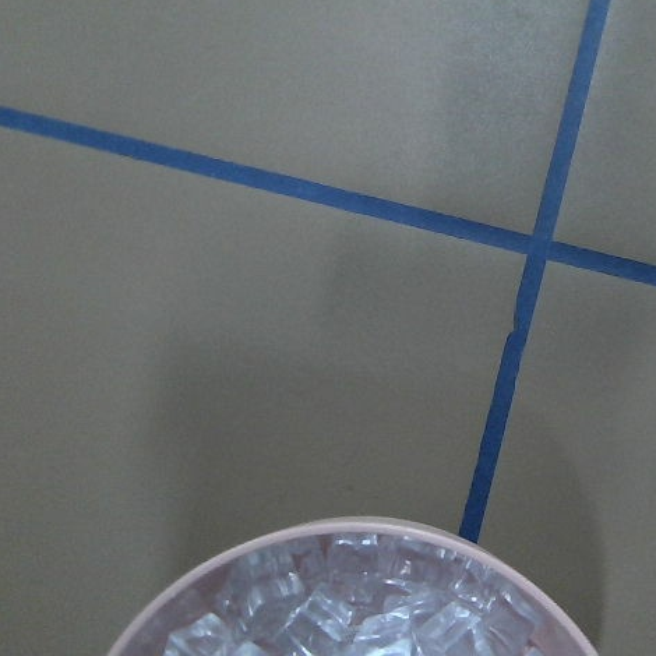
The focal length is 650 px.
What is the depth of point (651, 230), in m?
0.324
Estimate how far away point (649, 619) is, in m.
0.316
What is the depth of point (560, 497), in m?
0.318
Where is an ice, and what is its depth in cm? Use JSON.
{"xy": [207, 635], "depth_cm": 26.5}
